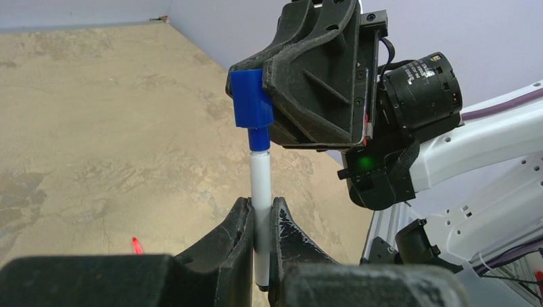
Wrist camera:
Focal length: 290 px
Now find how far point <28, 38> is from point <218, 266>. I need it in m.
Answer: 0.626 metres.
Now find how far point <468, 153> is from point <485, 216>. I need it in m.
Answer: 0.137 metres.
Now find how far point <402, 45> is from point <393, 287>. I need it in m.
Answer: 0.658 metres.
